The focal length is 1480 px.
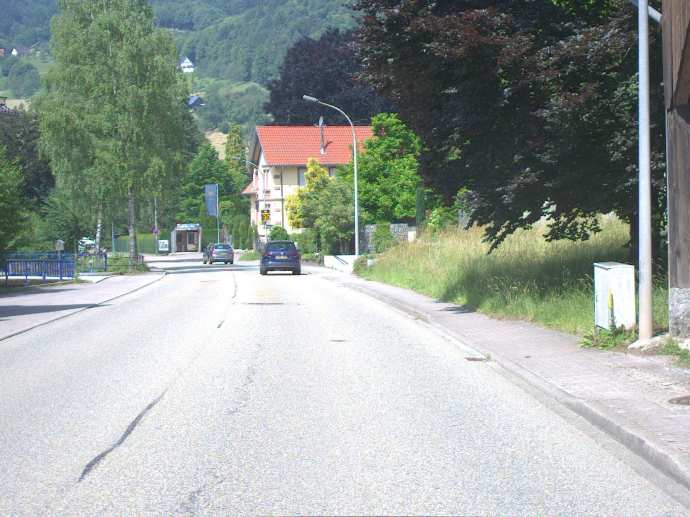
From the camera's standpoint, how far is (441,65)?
24.4 metres

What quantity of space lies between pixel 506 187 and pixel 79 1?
55.7 m

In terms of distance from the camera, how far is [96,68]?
76911 millimetres

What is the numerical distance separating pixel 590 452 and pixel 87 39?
67.6 m

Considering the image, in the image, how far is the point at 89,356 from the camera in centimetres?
1911

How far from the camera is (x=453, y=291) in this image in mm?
33083

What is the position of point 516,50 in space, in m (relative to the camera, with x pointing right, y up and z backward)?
(2.73, 3.28, -23.41)

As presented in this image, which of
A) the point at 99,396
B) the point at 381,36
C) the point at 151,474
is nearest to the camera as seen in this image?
the point at 151,474

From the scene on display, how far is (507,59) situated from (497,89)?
0.60 meters

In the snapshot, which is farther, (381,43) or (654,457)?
(381,43)

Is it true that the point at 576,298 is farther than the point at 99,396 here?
Yes

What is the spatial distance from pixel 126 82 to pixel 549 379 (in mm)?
62940

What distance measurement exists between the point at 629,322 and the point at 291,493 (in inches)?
390

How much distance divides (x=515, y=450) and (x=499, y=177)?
50.9 feet

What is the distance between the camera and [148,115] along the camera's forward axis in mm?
75446

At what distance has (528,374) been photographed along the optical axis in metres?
16.2

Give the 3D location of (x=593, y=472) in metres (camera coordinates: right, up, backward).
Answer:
(1.61, -1.38, -9.55)

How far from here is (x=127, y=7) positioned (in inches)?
2970

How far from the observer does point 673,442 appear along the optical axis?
400 inches

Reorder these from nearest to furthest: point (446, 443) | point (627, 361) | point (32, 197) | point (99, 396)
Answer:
point (446, 443), point (99, 396), point (627, 361), point (32, 197)

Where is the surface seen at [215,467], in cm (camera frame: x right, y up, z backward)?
(-84, -135, -960)

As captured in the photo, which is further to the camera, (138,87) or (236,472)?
(138,87)

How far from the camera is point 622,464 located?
9.97 meters
